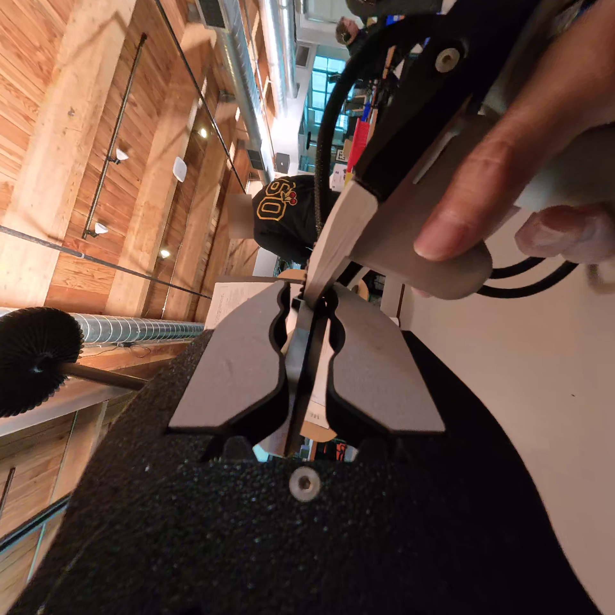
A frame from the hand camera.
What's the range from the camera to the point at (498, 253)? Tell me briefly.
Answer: Looks like 27.6 cm.
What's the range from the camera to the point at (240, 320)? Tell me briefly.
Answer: Looks like 9.8 cm.
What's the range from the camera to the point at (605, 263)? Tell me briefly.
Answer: Looks like 16.9 cm.
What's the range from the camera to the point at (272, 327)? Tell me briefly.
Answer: Looks like 9.5 cm.
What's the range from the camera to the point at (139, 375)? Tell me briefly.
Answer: Looks like 326.8 cm.
